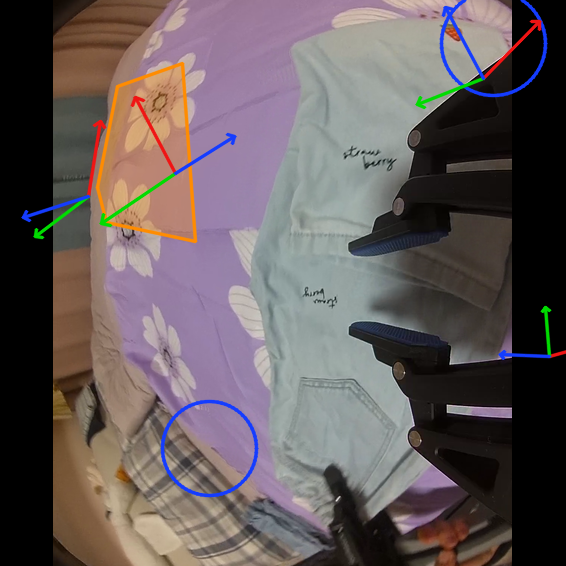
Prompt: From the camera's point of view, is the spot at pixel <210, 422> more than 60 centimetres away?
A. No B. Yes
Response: A

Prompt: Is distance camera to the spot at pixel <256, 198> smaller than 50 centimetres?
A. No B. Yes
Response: B

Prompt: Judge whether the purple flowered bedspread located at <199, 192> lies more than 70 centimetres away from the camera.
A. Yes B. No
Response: B

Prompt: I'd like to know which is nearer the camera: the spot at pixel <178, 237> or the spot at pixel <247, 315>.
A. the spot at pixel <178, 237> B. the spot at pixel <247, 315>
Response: B

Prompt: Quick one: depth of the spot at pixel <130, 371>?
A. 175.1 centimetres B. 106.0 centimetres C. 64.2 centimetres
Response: C

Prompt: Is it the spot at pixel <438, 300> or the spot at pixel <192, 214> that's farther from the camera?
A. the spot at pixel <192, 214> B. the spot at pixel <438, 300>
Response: A

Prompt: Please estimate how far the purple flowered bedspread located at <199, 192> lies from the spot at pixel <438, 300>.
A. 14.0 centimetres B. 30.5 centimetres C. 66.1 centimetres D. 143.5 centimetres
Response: B

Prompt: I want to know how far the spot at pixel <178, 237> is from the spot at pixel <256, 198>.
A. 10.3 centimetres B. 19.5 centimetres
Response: B

